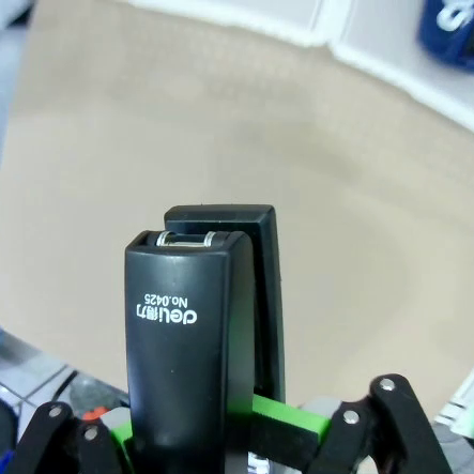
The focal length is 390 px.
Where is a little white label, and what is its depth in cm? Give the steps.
Pixel: (162, 309)
Endpoints: (136, 306), (194, 312)
Apparent span = √((194 − 136)² + (312 − 306)²) = 58 px
True span ≈ 1.4 cm
Depth = focal length × true span / apparent span = 390 × 1.4 / 58 = 9.4 cm
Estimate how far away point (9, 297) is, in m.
0.479
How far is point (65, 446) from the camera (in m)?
0.103
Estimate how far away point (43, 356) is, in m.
1.772
